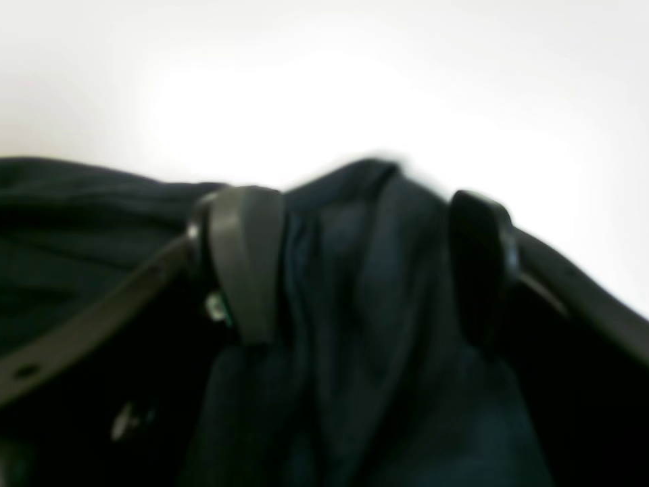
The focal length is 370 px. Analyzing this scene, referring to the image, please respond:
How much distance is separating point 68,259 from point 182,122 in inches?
2.40

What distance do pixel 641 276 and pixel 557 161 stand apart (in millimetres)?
51

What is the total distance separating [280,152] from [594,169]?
4.57 inches

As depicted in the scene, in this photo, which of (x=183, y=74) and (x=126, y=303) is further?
(x=183, y=74)

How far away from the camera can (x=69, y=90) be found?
0.496 ft

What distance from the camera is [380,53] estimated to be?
0.139 metres

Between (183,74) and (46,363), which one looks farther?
(183,74)

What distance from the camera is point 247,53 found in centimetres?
14.6

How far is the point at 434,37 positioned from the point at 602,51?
6.5 centimetres

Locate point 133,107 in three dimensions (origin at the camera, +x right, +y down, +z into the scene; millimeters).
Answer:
(-71, -51, 148)

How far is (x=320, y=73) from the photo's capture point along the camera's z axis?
0.464ft

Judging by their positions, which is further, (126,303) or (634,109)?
(634,109)

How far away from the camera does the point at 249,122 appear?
0.468ft

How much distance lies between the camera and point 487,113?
0.434 ft

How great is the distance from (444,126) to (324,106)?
4.5 cm

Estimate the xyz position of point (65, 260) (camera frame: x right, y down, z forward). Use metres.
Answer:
(-0.085, 0.006, 0.133)

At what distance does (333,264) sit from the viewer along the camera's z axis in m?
0.114

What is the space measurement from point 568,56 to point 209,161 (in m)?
0.142

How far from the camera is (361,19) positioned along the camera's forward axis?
0.141m

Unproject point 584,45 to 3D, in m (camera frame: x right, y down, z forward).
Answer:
(0.100, -0.076, 0.132)

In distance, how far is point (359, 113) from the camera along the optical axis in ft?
0.452
